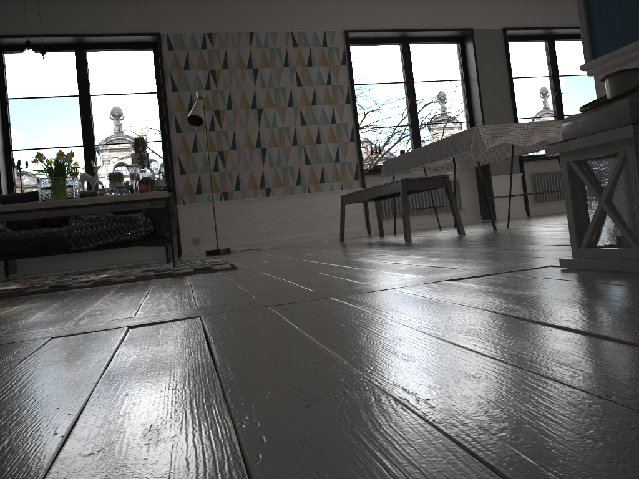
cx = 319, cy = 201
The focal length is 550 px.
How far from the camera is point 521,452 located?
40 cm

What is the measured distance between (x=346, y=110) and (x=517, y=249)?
4.99 metres

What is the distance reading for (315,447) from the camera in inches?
17.7

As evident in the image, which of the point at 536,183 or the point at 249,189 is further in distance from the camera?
the point at 536,183

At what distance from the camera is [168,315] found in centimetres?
135

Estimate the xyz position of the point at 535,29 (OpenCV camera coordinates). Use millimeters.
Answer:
(3018, -2412, 7729)

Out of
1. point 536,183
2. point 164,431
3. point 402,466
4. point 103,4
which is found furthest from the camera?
point 536,183

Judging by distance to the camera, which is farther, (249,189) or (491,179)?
(491,179)

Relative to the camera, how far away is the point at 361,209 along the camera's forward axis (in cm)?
694

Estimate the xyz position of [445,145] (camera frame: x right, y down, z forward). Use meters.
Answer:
(1.03, -0.46, 4.49)

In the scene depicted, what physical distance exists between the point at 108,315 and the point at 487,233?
9.74 ft

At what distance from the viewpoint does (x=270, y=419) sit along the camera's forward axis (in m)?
0.53

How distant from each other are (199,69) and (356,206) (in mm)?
2521

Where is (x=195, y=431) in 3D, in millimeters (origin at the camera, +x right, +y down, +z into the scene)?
(-116, 216, 519)

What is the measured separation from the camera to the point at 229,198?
21.5ft

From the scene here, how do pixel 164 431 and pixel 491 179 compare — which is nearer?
pixel 164 431

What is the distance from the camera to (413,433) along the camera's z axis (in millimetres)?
456

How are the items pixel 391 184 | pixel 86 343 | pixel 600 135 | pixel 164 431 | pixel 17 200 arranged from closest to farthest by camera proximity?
pixel 164 431, pixel 86 343, pixel 600 135, pixel 391 184, pixel 17 200

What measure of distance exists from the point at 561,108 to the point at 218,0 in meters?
5.04

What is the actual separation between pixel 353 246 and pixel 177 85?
3.50m

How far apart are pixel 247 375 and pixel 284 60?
6.44m

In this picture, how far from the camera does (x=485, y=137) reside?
405 cm

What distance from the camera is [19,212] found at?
328 cm
